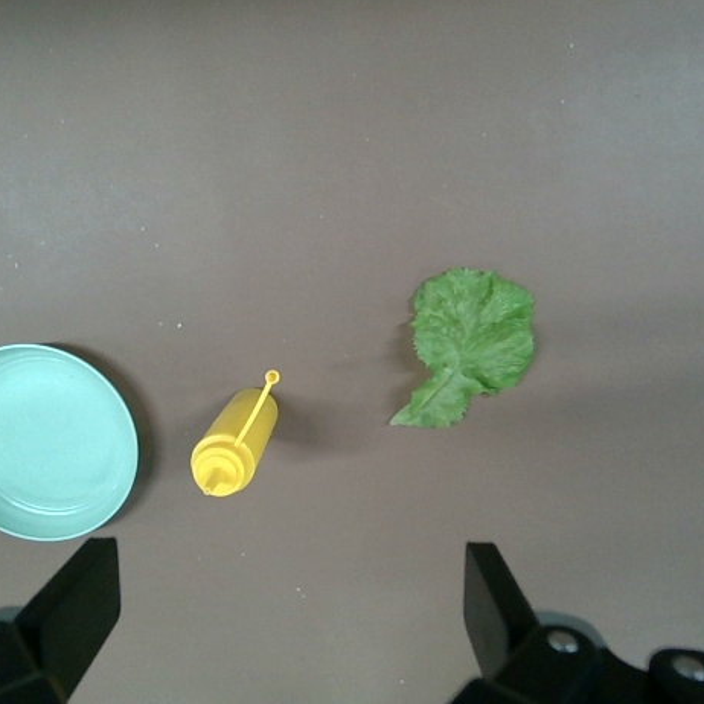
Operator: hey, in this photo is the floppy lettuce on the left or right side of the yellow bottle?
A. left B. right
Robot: B
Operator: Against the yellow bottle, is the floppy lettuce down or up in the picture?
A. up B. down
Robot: A
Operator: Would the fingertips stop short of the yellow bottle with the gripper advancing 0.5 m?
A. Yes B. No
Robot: B
